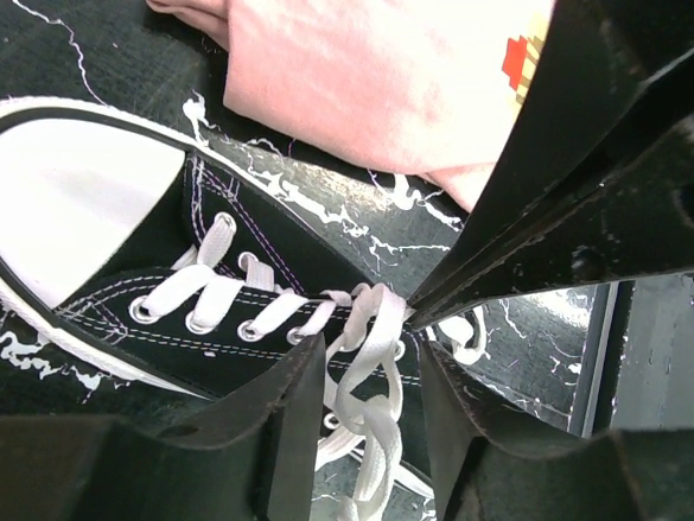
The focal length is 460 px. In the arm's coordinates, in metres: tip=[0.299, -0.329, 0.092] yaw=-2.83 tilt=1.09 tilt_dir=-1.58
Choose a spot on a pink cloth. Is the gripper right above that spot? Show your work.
Pink cloth: pixel (394, 86)
Where the gripper would land: (371, 349)
Offset right in the picture ≈ 0.036 m
Offset up in the picture ≈ 0.128 m
Picture right, in the arm's axes = (cos(yaw), sin(yaw)) = (cos(-2.83), sin(-2.83)) = (-0.952, -0.307)
Picture up, in the arm's axes = (-sin(yaw), cos(yaw)) = (0.307, -0.952)
Move = offset right × picture right + offset up × picture up = 0.036 × (-0.952, -0.307) + 0.128 × (0.307, -0.952) = (0.005, -0.133) m
Goal = tip + move = (0.299, -0.329) + (0.005, -0.133) = (0.304, -0.462) m
Distance to move = √(0.005² + (-0.133)²) = 0.133 m
Lined up (within 0.02 m)? 0.133 ≥ 0.02, so no
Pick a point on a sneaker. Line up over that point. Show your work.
Sneaker: pixel (148, 258)
Where the gripper would land: (371, 349)
Offset right in the picture ≈ -0.065 m
Offset up in the picture ≈ 0.028 m
Picture right, in the arm's axes = (cos(yaw), sin(yaw)) = (cos(-2.83), sin(-2.83)) = (-0.952, -0.307)
Picture up, in the arm's axes = (-sin(yaw), cos(yaw)) = (0.307, -0.952)
Move = offset right × picture right + offset up × picture up = -0.065 × (-0.952, -0.307) + 0.028 × (0.307, -0.952) = (0.070, -0.007) m
Goal = tip + move = (0.299, -0.329) + (0.070, -0.007) = (0.369, -0.336) m
Distance to move = √(0.070² + (-0.007)²) = 0.070 m
Already lined up (within 0.02 m)? 0.070 ≥ 0.02, so no
